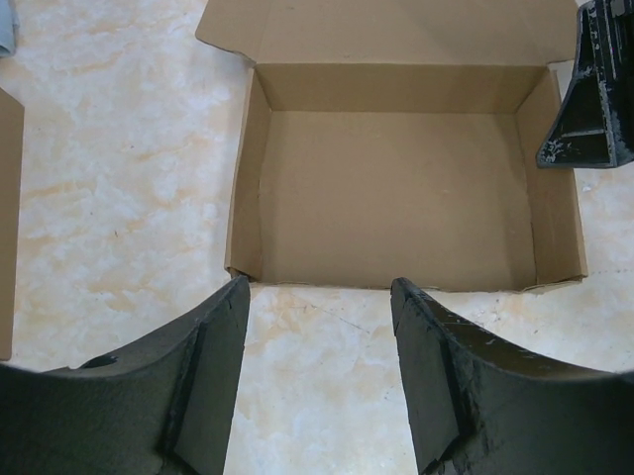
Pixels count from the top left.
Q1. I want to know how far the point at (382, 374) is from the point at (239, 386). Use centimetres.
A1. ~11.8 cm

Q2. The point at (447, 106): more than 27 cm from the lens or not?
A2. Yes.

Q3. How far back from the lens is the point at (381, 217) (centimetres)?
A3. 35.6 cm.

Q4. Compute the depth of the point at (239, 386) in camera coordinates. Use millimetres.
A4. Looks like 317 mm.

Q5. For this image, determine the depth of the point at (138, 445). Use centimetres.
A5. Close to 6.3 cm.

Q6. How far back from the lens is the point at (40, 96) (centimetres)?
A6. I'd estimate 40.8 cm.

